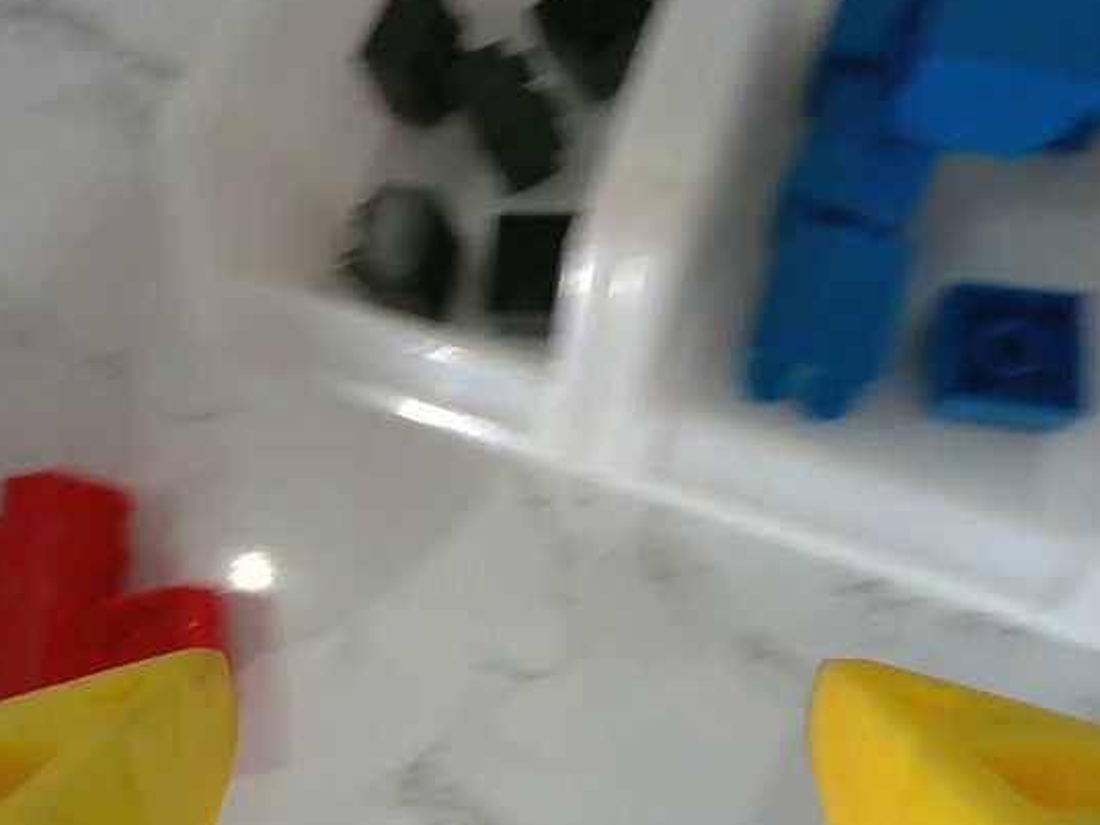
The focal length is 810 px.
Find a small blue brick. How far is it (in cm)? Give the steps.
Position in the image: (856, 173)
Edges: (810, 131), (922, 190)
Size in the image = √((922 − 810)² + (190 − 131)²) = 127 px
Actual size ≈ 3.2 cm
Depth = focal length × actual size / size in the image = 810 × 3.2 / 127 = 20.4 cm
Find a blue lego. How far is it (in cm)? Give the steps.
Position in the image: (1002, 343)
Edges: (1006, 286), (1006, 425)
Size in the image = 425 − 286 = 139 px
Actual size ≈ 3.4 cm
Depth = focal length × actual size / size in the image = 810 × 3.4 / 139 = 19.8 cm
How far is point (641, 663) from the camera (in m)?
0.21
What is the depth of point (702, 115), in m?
0.17
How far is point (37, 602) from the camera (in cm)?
21.5
